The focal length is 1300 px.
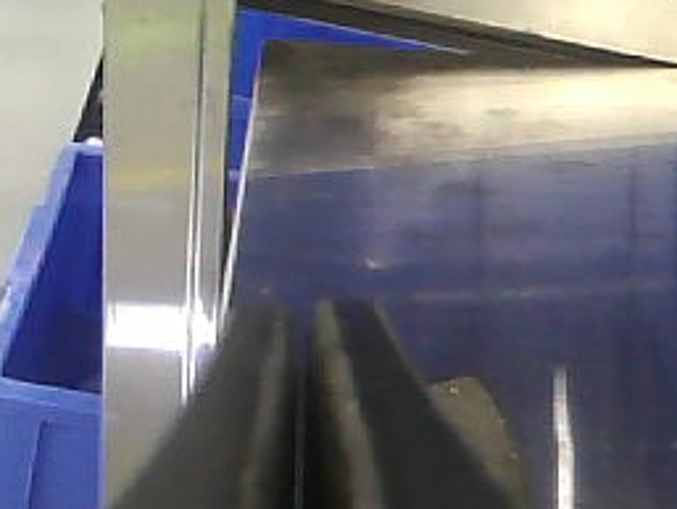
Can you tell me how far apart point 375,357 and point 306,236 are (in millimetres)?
388

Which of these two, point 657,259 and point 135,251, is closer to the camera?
point 657,259

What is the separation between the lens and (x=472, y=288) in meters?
0.469

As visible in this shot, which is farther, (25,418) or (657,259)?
(25,418)

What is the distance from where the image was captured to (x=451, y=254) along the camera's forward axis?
0.488 metres

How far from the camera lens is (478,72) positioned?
62.6 cm

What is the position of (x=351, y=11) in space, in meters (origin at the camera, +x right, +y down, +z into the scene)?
(0.006, -0.123, 0.653)

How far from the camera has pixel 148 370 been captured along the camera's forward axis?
745 mm

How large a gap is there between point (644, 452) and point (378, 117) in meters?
0.227

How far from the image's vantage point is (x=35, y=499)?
2.910 feet

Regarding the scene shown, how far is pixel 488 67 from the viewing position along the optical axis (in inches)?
24.97

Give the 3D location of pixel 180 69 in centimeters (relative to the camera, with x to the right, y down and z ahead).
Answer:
(-8.3, -9.5, 66.4)

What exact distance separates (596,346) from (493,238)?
0.071 meters

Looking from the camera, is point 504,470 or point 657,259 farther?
point 657,259

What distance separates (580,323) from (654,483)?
3.02 inches

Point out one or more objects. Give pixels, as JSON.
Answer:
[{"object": "shiny bench", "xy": [625, 207]}]

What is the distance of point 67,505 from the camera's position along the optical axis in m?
0.891

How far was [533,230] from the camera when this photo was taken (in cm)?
50.7
